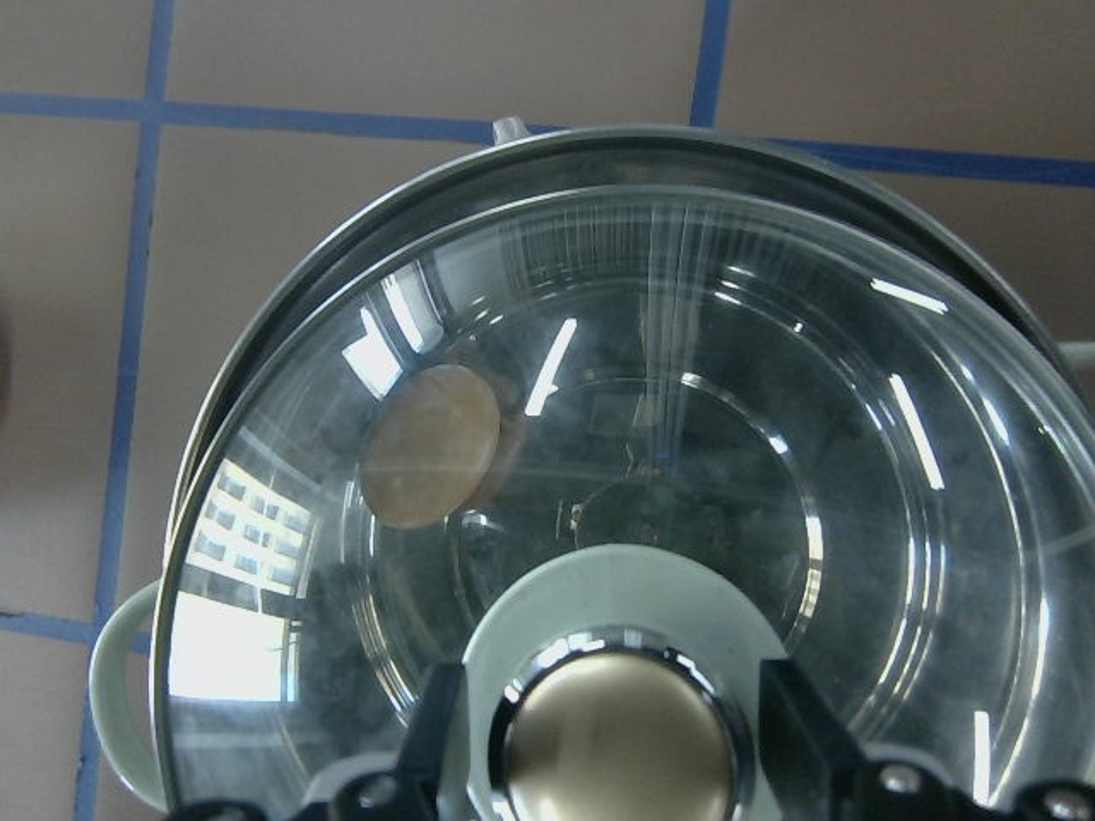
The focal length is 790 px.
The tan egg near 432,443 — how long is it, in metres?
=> Approx. 0.050m.
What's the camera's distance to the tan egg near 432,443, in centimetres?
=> Approx. 21.9cm.
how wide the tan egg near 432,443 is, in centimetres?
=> Approx. 3.3cm.
